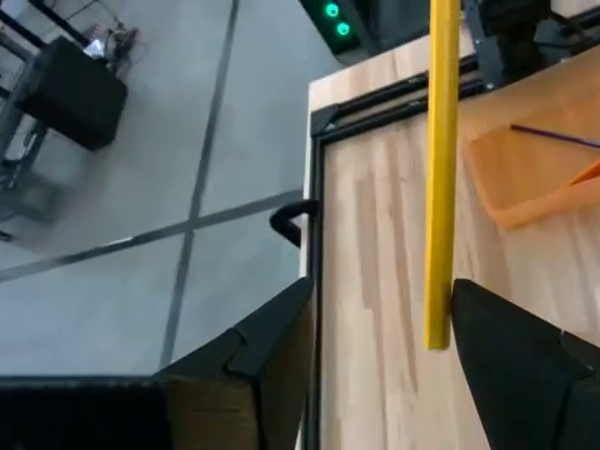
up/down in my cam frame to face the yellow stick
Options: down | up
up
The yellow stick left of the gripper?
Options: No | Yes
No
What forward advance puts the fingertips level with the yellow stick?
1.5cm
